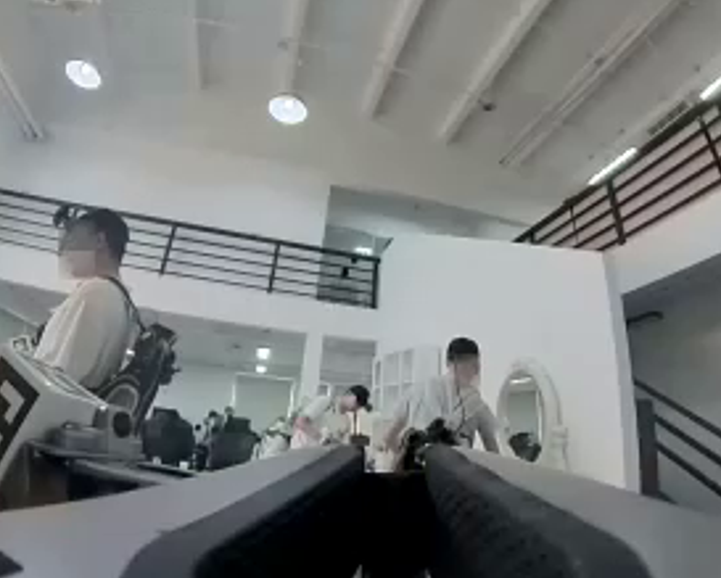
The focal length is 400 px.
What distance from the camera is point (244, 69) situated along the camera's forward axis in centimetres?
597.1

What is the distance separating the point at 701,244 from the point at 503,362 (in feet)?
6.368

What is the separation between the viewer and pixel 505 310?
104.16 inches

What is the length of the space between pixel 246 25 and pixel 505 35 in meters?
3.830

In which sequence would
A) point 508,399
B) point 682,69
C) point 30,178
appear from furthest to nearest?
point 30,178 → point 682,69 → point 508,399

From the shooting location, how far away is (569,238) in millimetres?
4372

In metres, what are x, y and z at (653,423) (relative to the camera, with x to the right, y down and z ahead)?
(1.389, 0.672, 1.588)

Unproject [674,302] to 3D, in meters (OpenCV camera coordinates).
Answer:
(3.325, 0.184, 3.518)

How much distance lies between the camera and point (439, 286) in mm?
3852

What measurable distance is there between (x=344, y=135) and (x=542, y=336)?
5.751 metres

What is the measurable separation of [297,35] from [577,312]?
5393 millimetres

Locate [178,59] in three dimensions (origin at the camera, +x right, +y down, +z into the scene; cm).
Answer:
(-302.9, -367.4, 566.6)

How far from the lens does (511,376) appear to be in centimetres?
237.4

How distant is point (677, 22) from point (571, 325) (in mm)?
5435

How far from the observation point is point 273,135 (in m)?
6.564

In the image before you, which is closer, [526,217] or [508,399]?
[508,399]

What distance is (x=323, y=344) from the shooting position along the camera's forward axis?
19.334ft

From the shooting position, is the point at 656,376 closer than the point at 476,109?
Yes

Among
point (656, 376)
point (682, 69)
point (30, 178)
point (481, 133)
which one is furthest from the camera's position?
point (481, 133)

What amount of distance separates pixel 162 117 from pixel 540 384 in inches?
272.08

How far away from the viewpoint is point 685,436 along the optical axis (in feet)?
7.963

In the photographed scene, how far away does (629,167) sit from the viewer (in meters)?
3.462

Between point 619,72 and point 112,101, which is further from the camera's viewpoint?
point 112,101
